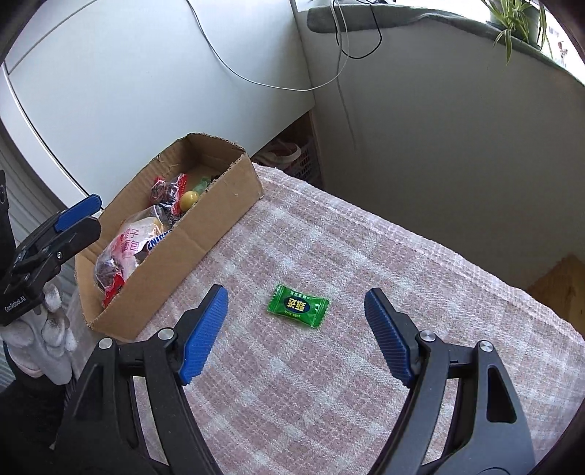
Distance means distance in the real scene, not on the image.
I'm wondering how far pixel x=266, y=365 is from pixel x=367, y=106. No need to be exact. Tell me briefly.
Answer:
The distance of pixel x=367, y=106 from pixel x=266, y=365 is about 60 cm.
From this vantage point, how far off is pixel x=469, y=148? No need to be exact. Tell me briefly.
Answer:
In camera coordinates, pixel x=469, y=148 has a depth of 38 cm.
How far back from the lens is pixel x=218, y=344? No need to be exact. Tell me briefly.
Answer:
The range from the camera to pixel x=218, y=344 is 18 cm.
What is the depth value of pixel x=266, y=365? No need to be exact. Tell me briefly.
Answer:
Pixel x=266, y=365 is at a depth of 16 cm.
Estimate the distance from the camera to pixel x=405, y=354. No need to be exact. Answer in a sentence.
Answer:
Relative to the camera, pixel x=405, y=354 sits at a depth of 6 cm.
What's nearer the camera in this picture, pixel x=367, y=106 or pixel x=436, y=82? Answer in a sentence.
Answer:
Between pixel x=367, y=106 and pixel x=436, y=82, the one that comes first in depth is pixel x=436, y=82.
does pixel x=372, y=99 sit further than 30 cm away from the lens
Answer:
yep
